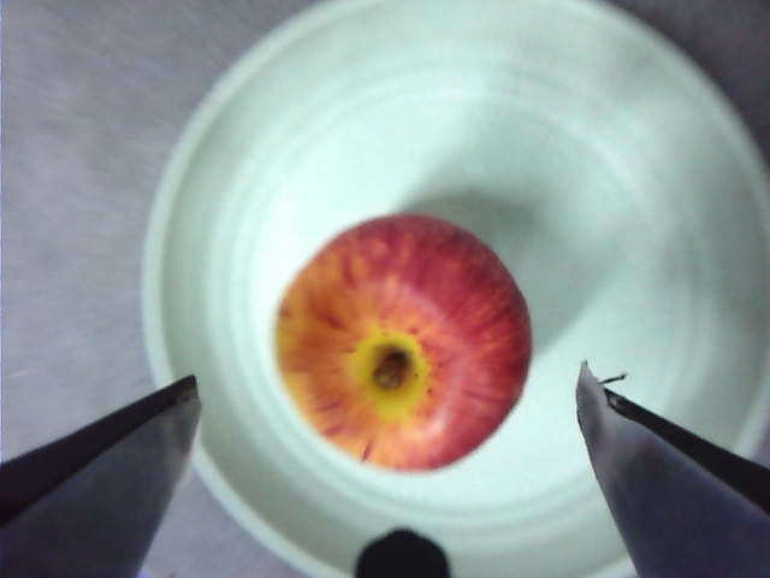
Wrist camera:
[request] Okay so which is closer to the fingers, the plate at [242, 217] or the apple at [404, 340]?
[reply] The apple
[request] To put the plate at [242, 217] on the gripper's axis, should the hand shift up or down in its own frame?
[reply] Up
